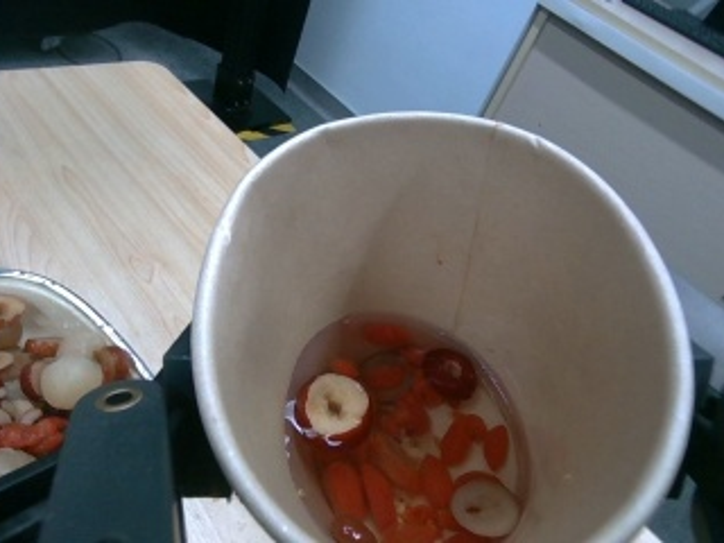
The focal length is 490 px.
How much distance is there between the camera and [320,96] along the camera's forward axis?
73.16 inches

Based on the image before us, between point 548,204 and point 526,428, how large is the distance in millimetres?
60

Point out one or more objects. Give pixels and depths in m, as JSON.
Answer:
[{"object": "cup", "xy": [526, 261], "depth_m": 0.108}]

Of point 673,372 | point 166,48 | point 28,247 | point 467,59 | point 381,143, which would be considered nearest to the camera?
point 673,372

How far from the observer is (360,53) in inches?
65.50

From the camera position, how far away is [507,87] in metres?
1.379

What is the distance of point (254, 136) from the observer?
1.620 meters

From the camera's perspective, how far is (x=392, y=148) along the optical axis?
0.326 feet

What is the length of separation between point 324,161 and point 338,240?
0.025 meters

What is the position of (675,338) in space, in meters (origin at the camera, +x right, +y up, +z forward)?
(0.046, -0.010, 0.071)

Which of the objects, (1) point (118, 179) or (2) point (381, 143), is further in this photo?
(1) point (118, 179)

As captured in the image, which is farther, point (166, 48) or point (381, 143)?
point (166, 48)

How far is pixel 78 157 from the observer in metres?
0.464

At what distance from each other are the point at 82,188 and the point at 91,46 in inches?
58.37

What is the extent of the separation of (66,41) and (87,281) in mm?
1598

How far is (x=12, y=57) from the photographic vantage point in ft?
4.760

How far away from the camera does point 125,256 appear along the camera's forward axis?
405 mm

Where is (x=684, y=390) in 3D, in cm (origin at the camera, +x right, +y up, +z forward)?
(4.4, -1.6, 6.6)
